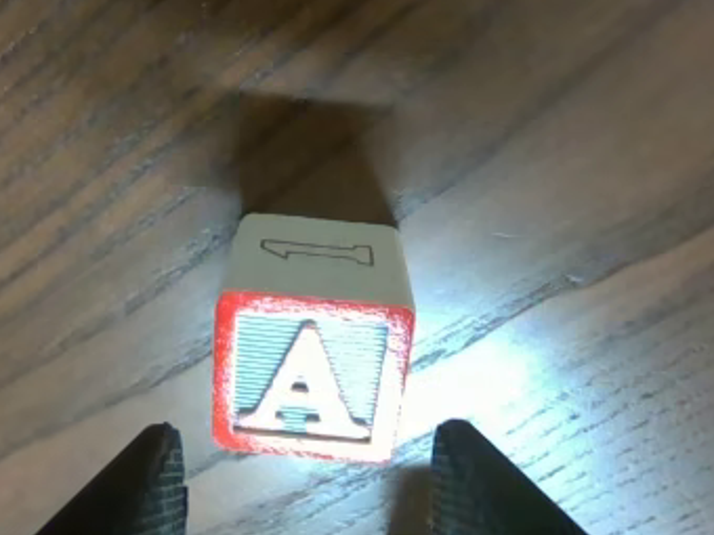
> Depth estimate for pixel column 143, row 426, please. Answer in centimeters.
From the lens, pixel column 143, row 426 is about 14.7 centimeters away.
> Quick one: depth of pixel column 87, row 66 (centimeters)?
Pixel column 87, row 66 lies at roughly 11.2 centimeters from the camera.
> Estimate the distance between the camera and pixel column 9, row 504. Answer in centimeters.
Pixel column 9, row 504 appears at a camera distance of 15.6 centimeters.
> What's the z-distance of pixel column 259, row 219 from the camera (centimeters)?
By my estimate, pixel column 259, row 219 is 12.2 centimeters from the camera.
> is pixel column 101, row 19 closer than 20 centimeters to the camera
Yes
